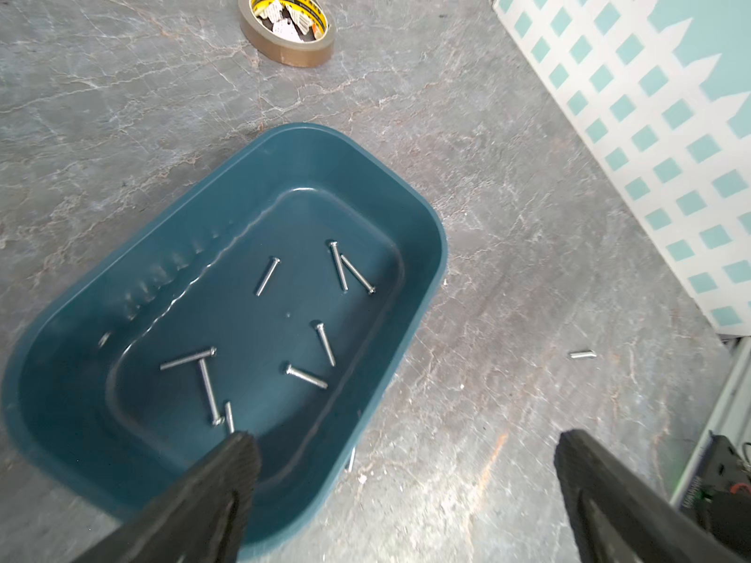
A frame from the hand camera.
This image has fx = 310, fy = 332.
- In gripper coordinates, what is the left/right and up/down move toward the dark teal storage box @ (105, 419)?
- left 0.173 metres, down 0.066 metres
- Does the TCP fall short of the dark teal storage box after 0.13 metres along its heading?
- no
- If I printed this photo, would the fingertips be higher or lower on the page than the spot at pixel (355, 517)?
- higher
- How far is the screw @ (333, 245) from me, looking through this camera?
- approx. 0.280 metres
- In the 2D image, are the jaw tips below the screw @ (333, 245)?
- yes
